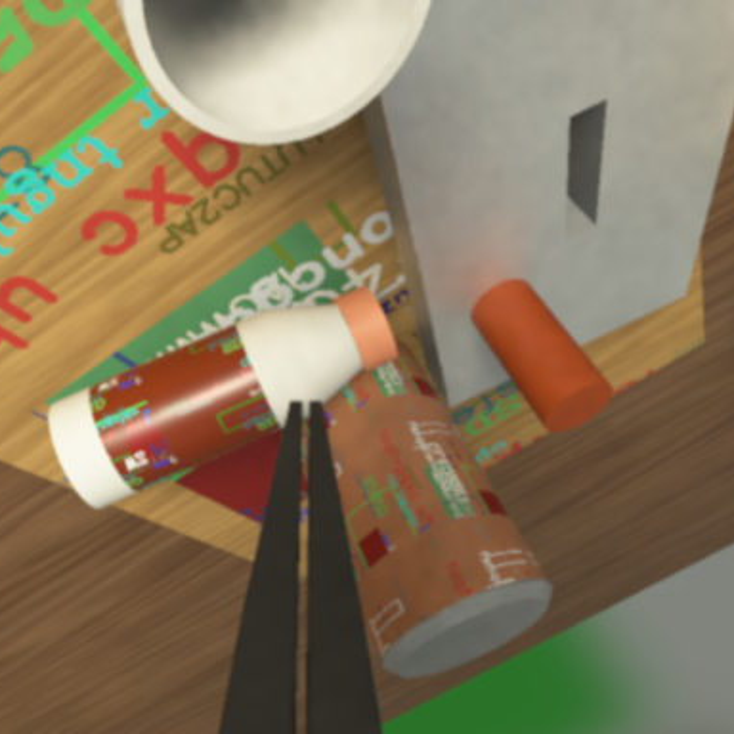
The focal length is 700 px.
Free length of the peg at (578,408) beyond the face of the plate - 5.4 centimetres
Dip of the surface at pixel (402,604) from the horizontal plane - 90 deg
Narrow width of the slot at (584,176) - 1.3 centimetres
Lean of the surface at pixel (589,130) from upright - 0 deg
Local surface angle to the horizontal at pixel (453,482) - 90 deg
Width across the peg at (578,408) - 2.6 centimetres
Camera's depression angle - 35 deg
